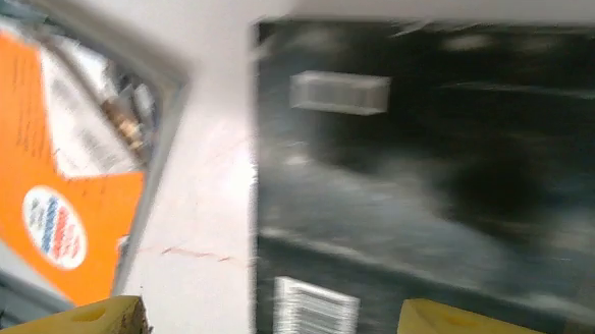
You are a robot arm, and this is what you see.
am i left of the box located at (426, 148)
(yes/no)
Yes.
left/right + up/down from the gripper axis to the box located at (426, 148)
4.3 centimeters right, 2.8 centimeters up.
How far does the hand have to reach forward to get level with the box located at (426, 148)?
3.5 centimeters.
